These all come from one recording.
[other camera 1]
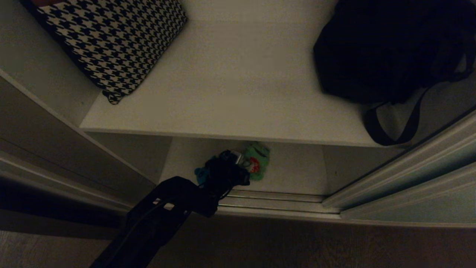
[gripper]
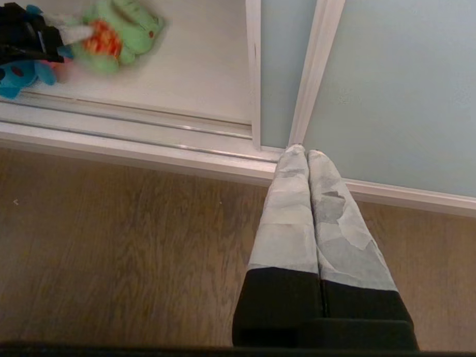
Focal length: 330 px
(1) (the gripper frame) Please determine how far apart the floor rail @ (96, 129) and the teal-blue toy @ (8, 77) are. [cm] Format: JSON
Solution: {"value_cm": 18}
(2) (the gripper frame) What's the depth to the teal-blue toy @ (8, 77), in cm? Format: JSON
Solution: {"value_cm": 66}
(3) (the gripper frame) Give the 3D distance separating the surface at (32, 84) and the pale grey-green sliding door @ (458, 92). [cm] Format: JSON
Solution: {"value_cm": 78}
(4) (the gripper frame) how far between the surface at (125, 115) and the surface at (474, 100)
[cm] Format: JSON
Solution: {"value_cm": 62}
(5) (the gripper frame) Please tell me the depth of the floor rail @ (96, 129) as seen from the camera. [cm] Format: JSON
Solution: {"value_cm": 71}
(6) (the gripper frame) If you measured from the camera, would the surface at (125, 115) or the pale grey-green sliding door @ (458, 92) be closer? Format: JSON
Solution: {"value": "pale grey-green sliding door @ (458, 92)"}
